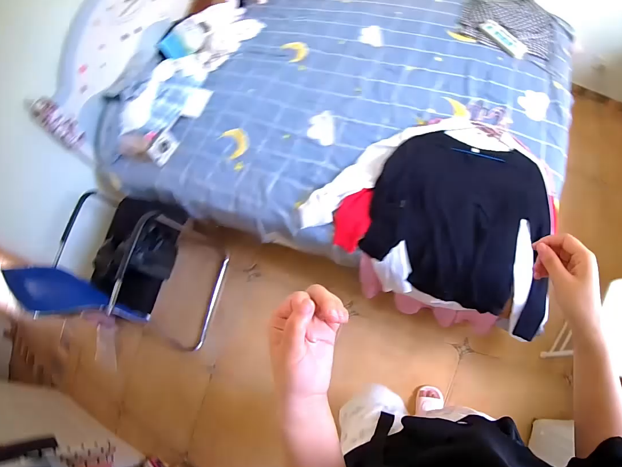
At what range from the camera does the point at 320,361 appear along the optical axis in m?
0.341

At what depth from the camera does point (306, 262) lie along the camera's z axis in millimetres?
1643

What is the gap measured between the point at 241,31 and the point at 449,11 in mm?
1062

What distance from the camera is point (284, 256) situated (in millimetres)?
1658

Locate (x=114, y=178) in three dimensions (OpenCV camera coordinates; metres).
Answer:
(-0.946, -0.260, 1.474)

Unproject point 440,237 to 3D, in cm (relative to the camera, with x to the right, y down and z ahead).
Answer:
(37.1, 1.2, 96.6)

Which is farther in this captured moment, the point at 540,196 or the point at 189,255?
the point at 189,255

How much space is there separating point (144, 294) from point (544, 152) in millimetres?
1593

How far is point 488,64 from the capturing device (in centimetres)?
117.9

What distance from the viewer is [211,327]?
5.163 feet

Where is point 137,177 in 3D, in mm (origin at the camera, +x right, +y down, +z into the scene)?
(-789, -248, 1433)

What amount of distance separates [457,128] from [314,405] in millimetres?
1054

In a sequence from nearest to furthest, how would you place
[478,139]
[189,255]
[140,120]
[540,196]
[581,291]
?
[581,291] → [540,196] → [478,139] → [140,120] → [189,255]

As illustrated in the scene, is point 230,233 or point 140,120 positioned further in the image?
point 230,233

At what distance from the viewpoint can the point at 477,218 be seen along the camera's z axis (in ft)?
3.100

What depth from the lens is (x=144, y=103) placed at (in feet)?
4.728

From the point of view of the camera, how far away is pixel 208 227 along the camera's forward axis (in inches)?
70.10

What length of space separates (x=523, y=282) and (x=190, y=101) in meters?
1.528

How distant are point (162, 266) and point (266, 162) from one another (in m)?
0.567

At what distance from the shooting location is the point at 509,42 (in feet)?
3.874

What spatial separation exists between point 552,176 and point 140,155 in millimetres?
1646

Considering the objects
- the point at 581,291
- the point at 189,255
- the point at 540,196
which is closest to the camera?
the point at 581,291

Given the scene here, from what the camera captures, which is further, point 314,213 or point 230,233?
point 230,233
